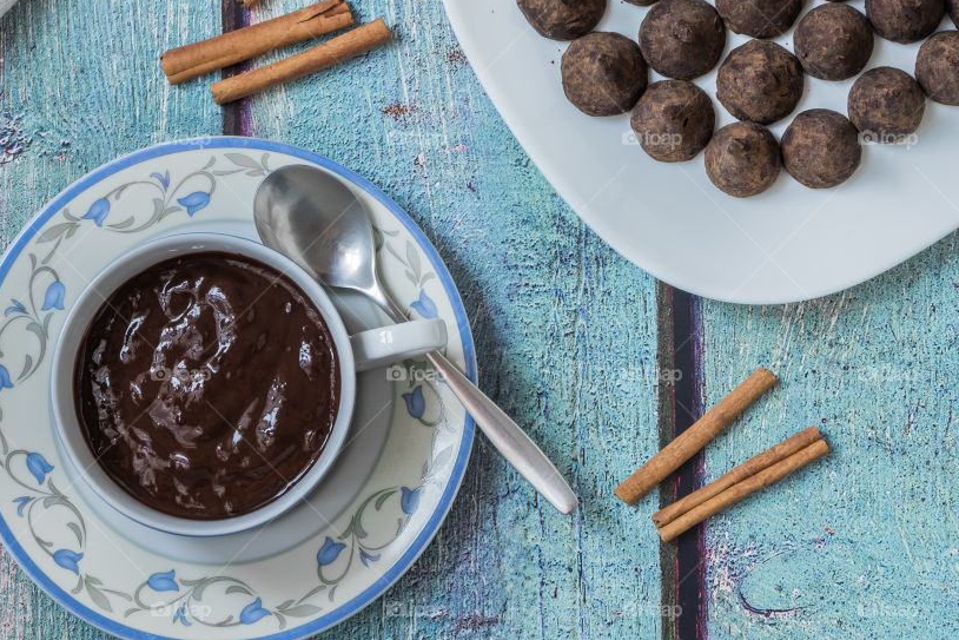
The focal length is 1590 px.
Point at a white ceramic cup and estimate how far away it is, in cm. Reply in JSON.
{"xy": [344, 349], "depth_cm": 43.9}
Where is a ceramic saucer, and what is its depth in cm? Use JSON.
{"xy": [232, 568], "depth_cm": 46.9}
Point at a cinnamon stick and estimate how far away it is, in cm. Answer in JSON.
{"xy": [256, 40], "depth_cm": 50.6}
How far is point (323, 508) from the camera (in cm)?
46.9
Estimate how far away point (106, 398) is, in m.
0.45
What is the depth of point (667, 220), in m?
0.49
